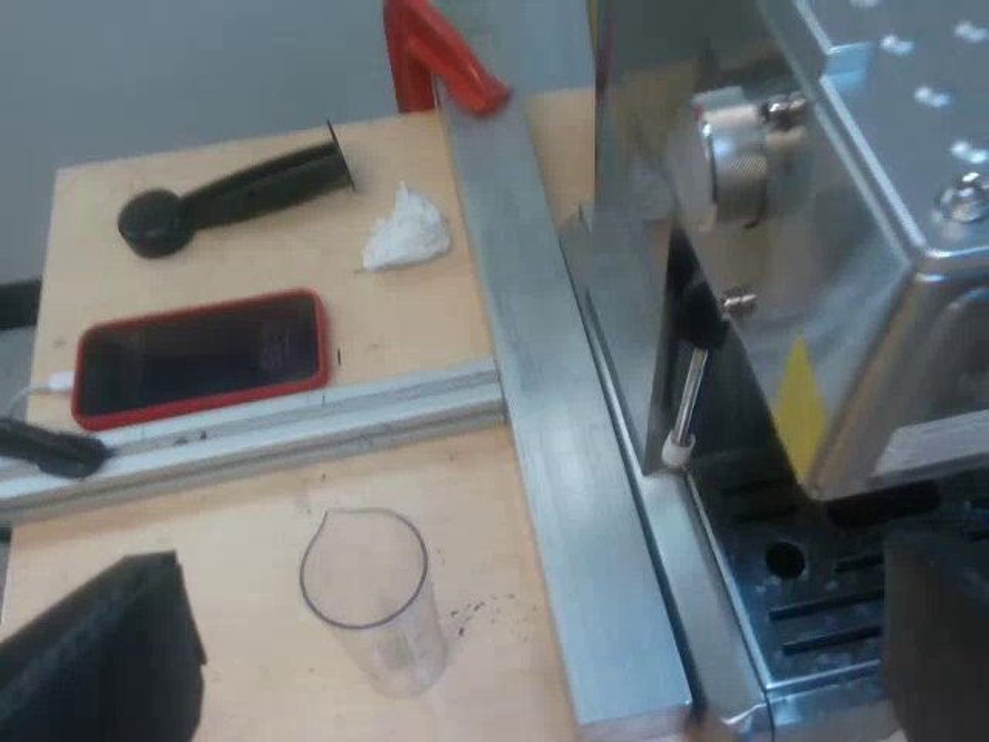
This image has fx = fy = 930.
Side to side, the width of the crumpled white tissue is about 4.3 centimetres.
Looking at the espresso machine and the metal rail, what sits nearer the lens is the espresso machine.
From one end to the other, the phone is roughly 15.4 centimetres.
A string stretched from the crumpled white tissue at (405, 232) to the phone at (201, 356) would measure 14.8 centimetres.
